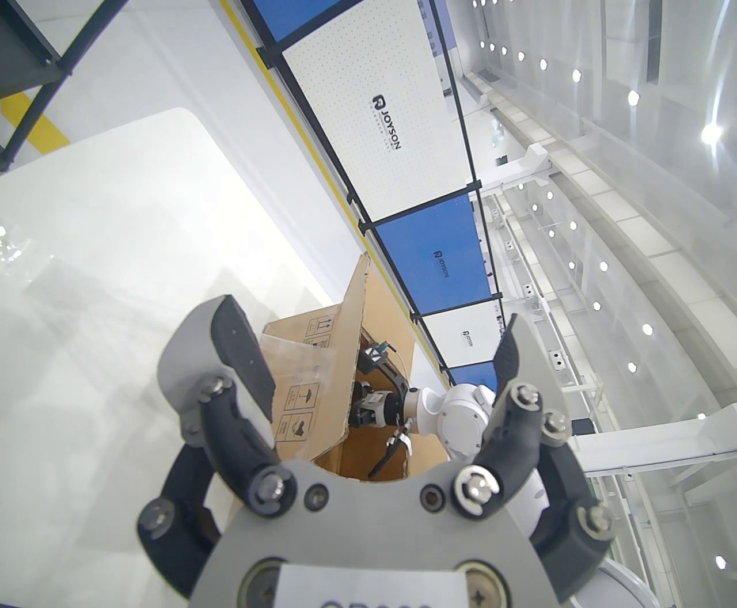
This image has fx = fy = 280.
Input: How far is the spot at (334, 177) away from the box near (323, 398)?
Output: ~2.60 metres
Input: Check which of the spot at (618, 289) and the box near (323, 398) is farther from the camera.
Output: The spot at (618, 289)
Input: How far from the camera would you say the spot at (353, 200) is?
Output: ~2.63 metres
